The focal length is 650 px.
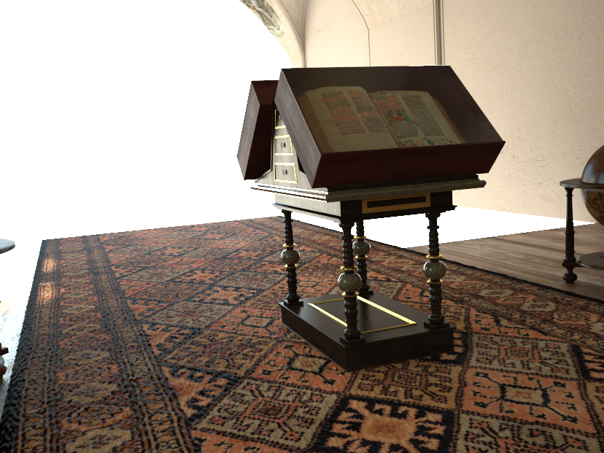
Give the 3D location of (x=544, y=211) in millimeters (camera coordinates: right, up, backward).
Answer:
(4137, 261, -10978)

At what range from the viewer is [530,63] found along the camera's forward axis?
10.9m

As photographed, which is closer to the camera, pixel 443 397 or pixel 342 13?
pixel 443 397

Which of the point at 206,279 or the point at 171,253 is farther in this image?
the point at 171,253

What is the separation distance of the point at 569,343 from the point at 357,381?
156cm

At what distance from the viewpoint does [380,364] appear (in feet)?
13.8

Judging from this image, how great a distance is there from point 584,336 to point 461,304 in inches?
48.8

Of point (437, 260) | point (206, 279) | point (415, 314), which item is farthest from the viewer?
point (206, 279)

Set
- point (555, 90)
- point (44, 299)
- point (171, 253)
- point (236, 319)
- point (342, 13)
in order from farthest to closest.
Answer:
point (342, 13) > point (555, 90) > point (171, 253) > point (44, 299) > point (236, 319)

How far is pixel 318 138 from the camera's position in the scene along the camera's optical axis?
371cm

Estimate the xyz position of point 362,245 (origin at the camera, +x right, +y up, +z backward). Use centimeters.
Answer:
(51, -16, -538)

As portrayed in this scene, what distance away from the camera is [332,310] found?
4.99 meters

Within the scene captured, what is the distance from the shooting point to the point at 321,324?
15.2ft

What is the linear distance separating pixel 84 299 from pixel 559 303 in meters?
4.63

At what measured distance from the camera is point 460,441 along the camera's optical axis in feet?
10.1

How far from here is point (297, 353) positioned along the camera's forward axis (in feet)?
15.0

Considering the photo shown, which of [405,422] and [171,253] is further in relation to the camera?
[171,253]

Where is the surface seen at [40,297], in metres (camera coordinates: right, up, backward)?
(-2.79, -0.76, -6.94)

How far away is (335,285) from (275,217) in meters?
6.65

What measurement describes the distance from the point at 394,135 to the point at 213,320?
2566 mm

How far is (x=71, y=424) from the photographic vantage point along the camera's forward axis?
3.60 meters

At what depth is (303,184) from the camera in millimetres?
4206

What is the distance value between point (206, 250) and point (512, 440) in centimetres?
686
